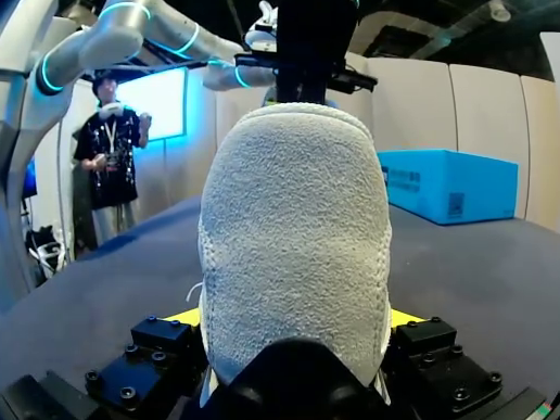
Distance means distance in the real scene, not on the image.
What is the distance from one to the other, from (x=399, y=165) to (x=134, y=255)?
57.4cm

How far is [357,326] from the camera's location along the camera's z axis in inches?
2.44

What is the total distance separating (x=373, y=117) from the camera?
68.73 inches

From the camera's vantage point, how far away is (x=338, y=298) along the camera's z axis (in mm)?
63

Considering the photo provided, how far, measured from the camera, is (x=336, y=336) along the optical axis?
60mm

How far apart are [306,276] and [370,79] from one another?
197 millimetres

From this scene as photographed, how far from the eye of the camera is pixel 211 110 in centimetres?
185.2

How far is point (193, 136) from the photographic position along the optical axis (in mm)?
1850

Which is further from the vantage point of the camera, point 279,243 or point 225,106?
point 225,106

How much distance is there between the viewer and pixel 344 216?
70 millimetres

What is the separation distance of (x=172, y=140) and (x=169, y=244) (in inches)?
70.62

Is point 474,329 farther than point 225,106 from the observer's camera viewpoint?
No

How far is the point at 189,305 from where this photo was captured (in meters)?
0.17

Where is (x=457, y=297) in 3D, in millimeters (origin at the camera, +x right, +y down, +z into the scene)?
(155, 76, 145)

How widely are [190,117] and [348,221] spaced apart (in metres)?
2.10

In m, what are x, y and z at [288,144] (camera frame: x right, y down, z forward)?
(0.002, -0.021, 0.073)

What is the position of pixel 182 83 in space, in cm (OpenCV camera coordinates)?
(-87.6, -113.5, 167.9)

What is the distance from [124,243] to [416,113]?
2.10m

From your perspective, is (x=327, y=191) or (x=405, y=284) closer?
(x=327, y=191)

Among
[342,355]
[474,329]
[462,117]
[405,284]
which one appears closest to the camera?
[342,355]

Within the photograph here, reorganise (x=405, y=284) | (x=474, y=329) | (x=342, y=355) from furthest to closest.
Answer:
(x=405, y=284)
(x=474, y=329)
(x=342, y=355)

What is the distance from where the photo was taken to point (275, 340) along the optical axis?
0.06m
